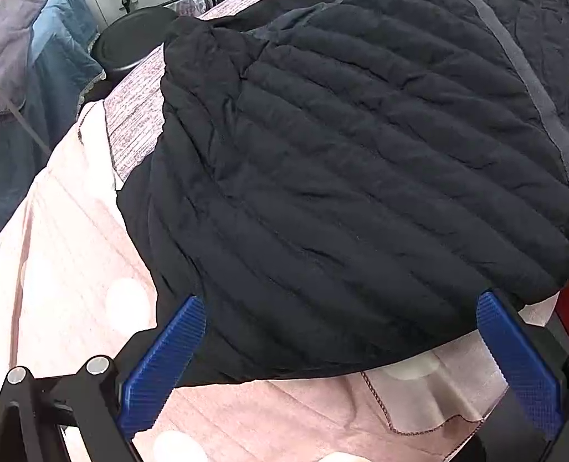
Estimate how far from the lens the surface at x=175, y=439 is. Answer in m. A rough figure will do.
0.33 meters.
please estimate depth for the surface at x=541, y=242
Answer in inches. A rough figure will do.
6 inches.
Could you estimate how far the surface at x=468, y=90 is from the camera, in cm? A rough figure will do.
17 centimeters.
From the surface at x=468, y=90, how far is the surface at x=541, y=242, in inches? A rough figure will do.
4 inches.
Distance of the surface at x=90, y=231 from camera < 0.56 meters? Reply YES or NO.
YES.
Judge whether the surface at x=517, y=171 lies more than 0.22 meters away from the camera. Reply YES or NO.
NO.
